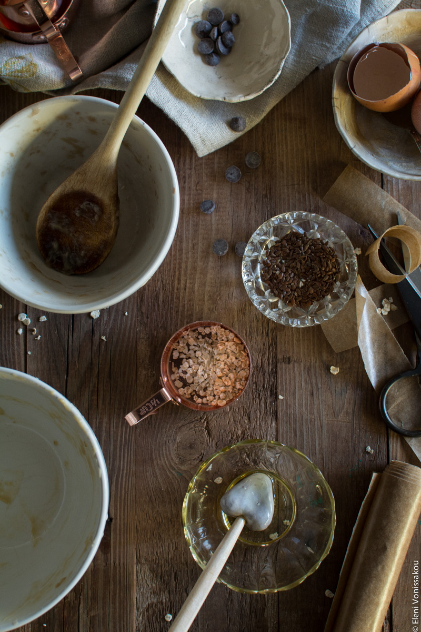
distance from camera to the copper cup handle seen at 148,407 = 41.9 centimeters
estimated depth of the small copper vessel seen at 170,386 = 42.8 centimeters
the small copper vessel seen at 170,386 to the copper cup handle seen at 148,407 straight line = 2.1 centimeters
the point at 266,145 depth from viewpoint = 44.4 centimeters
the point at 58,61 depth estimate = 42.1 centimeters
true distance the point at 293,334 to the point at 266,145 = 13.2 centimeters
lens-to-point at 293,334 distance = 43.9 centimeters
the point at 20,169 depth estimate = 38.2 centimeters
